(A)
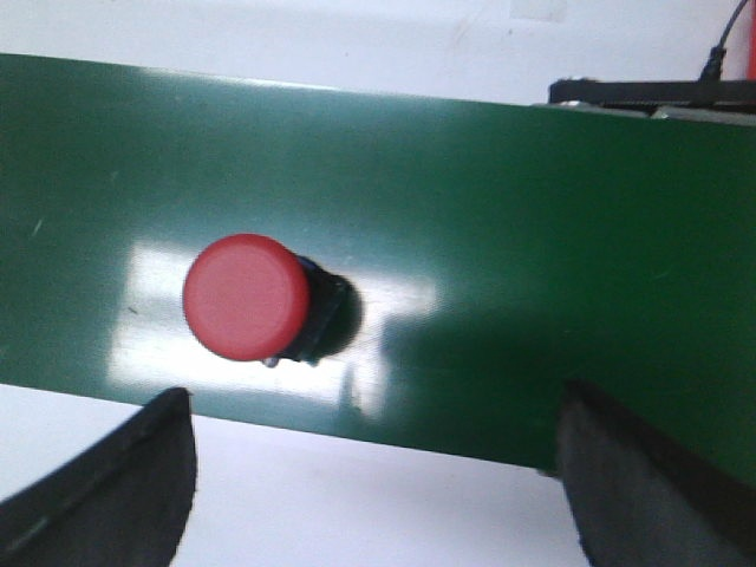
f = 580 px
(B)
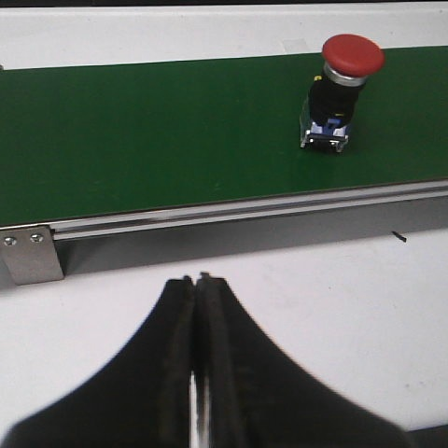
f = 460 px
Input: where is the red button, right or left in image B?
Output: right
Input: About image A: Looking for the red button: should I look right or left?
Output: left
